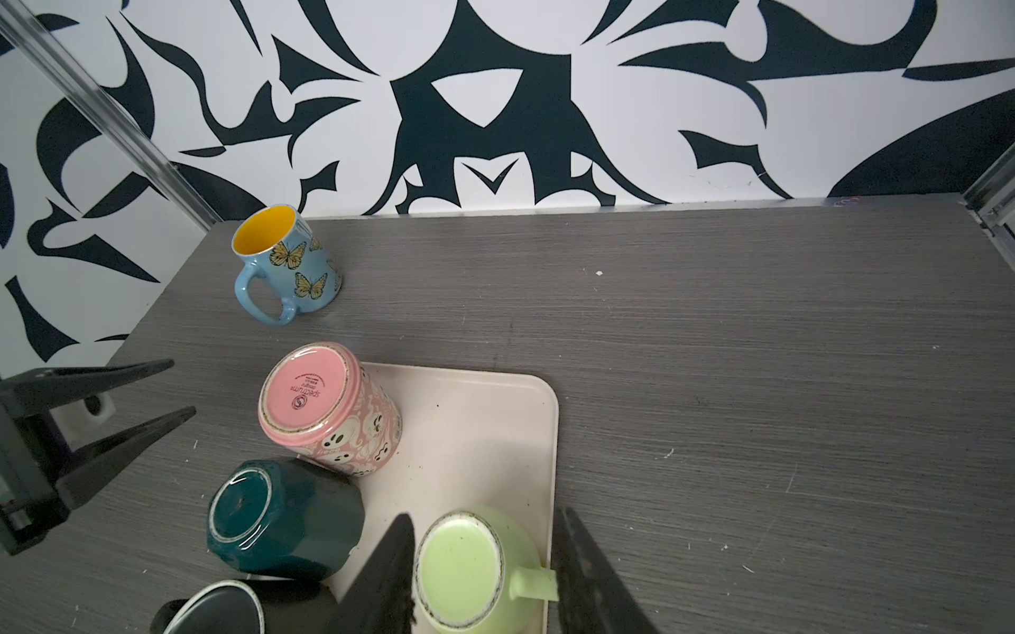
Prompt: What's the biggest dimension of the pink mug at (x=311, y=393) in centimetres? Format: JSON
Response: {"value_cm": 13.5}

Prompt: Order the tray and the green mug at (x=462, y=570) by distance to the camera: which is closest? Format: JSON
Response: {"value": "green mug"}

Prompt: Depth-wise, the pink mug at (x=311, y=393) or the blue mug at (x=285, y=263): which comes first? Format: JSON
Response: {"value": "pink mug"}

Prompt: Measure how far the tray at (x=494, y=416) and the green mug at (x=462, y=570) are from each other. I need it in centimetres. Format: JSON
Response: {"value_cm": 16.4}

